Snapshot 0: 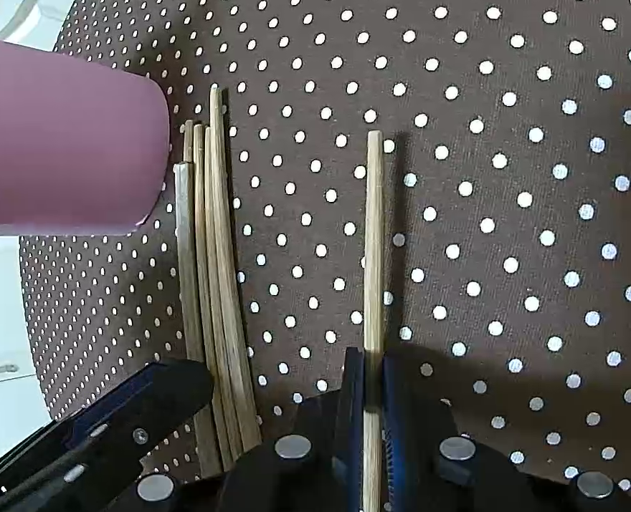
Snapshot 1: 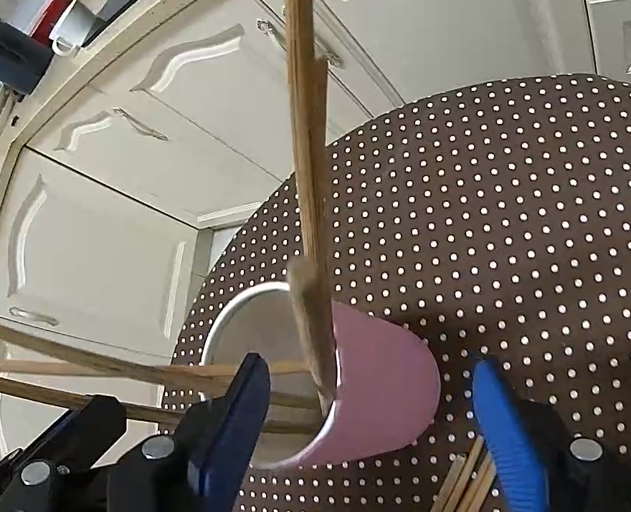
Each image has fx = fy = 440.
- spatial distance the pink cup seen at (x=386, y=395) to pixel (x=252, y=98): 67.4 cm
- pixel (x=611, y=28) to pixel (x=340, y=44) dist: 39.4 cm
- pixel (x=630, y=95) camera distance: 21.1 cm
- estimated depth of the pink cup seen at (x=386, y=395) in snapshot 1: 18.3 cm
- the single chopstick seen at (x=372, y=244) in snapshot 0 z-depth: 12.1 cm
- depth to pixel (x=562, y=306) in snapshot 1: 21.0 cm
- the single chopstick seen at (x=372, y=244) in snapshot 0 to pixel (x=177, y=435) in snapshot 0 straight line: 13.6 cm
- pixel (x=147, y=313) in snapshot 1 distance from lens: 122.7 cm
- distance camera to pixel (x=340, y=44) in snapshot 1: 59.1 cm
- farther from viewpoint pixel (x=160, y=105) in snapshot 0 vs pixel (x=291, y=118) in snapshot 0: pixel (x=160, y=105) in snapshot 0
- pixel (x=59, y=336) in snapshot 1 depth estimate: 97.9 cm
